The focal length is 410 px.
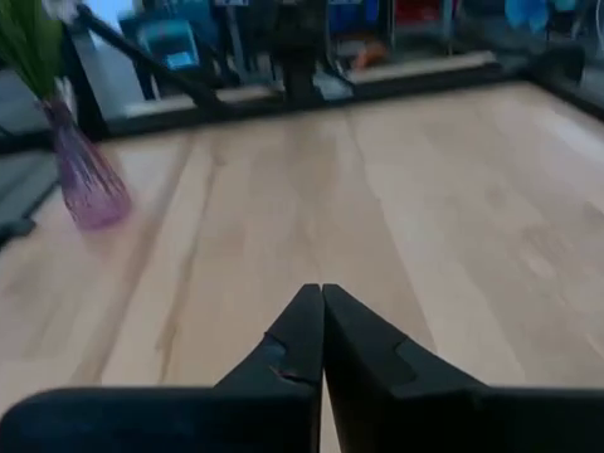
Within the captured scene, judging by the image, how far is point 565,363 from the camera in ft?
0.876

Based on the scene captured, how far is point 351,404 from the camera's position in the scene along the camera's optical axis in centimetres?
7.4

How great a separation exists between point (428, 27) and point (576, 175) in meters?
3.330

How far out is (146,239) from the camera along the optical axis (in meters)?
0.424

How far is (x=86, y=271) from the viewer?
0.391 metres

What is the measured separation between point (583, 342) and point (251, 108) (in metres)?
0.546

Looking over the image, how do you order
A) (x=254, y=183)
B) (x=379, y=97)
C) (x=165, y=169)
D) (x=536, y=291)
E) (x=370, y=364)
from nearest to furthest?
1. (x=370, y=364)
2. (x=536, y=291)
3. (x=254, y=183)
4. (x=165, y=169)
5. (x=379, y=97)

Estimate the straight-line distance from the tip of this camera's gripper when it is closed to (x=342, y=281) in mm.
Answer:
238

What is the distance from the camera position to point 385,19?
341.1 centimetres

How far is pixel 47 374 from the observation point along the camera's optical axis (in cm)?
29.8

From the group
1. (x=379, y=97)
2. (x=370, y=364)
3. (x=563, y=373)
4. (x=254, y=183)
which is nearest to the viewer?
(x=370, y=364)

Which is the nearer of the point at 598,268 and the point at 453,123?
the point at 598,268

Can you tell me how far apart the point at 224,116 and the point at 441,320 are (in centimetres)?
49.9

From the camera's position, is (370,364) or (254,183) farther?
(254,183)

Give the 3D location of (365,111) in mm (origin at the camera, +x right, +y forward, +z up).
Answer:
(99, 649, 182)

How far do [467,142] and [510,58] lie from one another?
0.990 feet

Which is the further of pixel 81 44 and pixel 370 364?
pixel 81 44

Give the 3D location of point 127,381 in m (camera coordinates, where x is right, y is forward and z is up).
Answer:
(-0.126, 0.287, -0.112)

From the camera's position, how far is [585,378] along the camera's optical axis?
0.258 metres

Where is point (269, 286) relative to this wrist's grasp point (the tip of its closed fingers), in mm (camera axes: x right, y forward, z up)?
(-34, 240, -32)

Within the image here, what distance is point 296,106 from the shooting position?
66.9 cm

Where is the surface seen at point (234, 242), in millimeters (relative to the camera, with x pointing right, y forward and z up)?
(-68, 403, -16)

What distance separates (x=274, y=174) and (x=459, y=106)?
0.313 meters

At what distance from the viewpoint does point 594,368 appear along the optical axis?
0.262 metres

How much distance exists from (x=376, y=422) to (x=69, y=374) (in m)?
0.311

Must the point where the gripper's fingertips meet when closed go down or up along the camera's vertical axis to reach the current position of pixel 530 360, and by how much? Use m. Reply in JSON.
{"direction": "down", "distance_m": 0.069}

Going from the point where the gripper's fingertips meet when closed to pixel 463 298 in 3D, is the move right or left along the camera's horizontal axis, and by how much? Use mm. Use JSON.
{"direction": "right", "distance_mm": 118}
